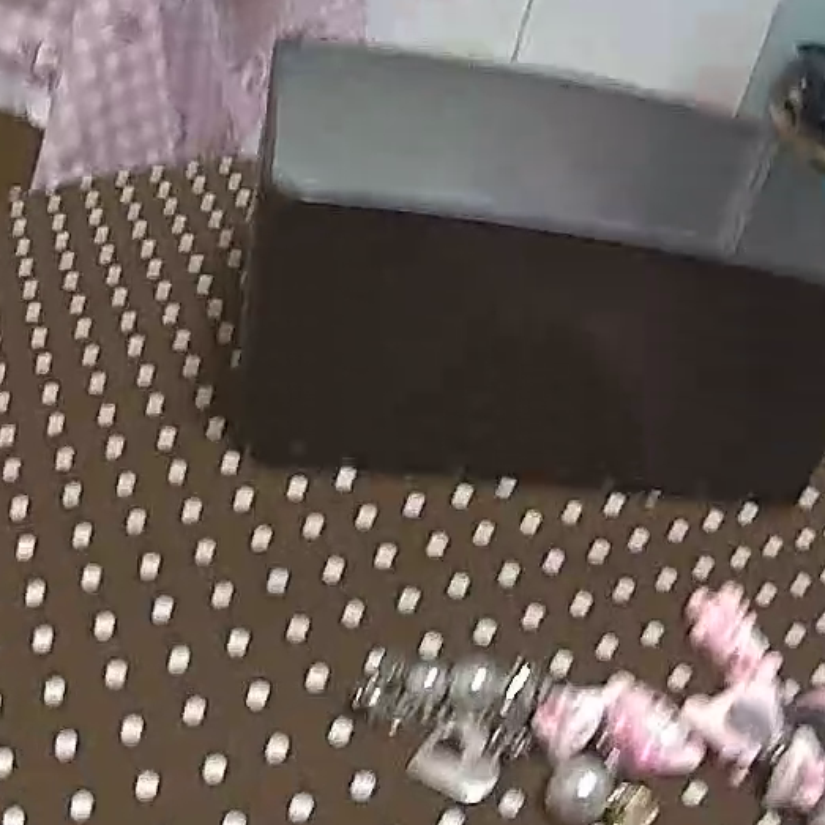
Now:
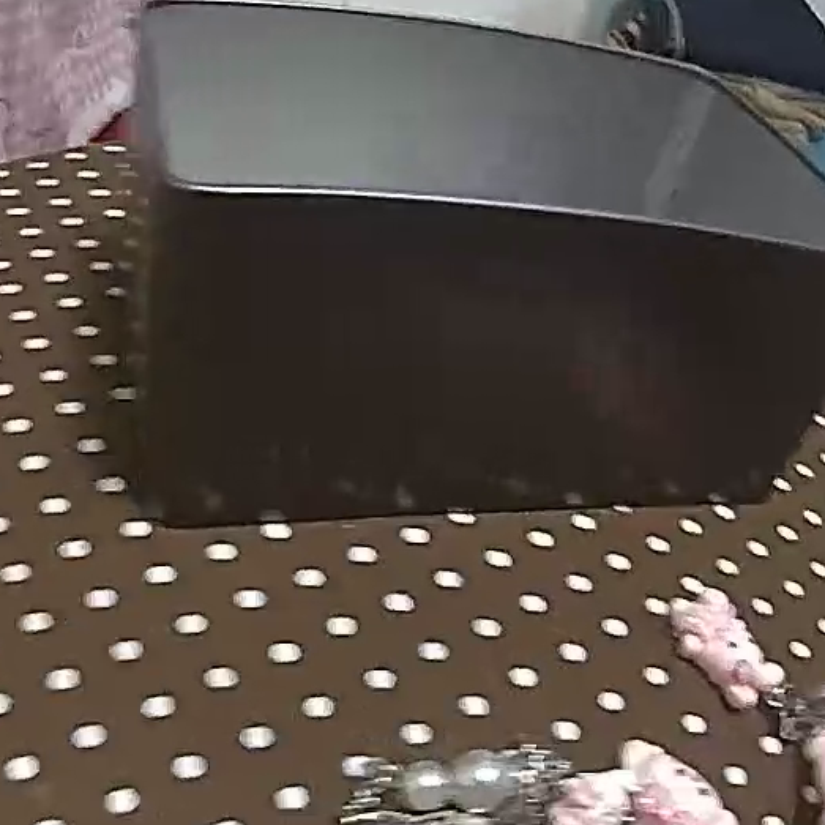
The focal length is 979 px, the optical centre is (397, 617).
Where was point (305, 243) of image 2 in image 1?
[372, 238]
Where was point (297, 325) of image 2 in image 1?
[366, 304]
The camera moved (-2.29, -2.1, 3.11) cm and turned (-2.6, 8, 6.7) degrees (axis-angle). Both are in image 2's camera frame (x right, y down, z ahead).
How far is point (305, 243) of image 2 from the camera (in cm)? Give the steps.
In image 1: (372, 238)
Lens distortion: too large to triangulate
Depth by eye: about 13.3 cm
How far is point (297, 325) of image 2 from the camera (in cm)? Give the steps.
In image 1: (366, 304)
Lens distortion: too large to triangulate
Depth by eye: about 14.5 cm
